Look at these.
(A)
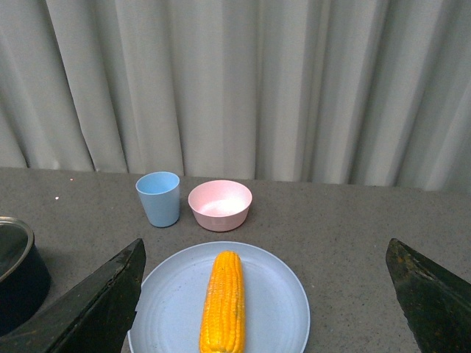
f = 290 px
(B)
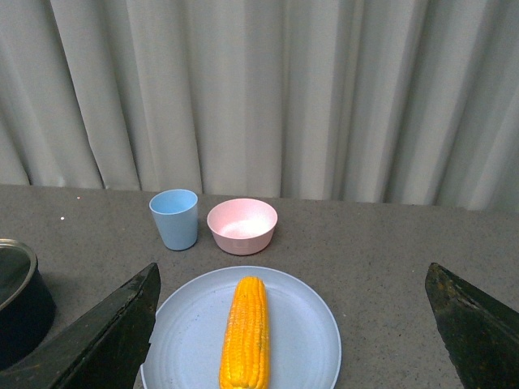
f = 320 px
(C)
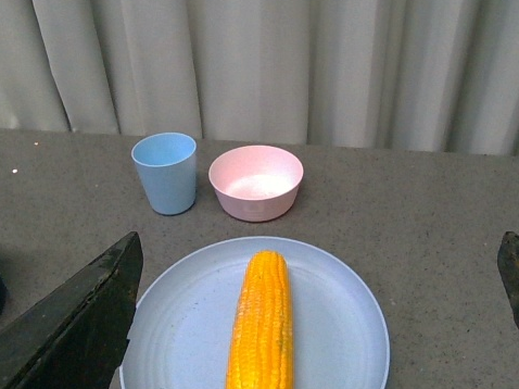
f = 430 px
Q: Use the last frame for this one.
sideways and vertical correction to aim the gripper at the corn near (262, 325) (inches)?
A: Left: 0.8 inches / down: 9.0 inches
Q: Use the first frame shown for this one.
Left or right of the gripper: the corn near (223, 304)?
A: Left
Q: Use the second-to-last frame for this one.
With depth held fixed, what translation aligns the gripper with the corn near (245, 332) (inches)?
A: Left: 1.0 inches / down: 9.1 inches
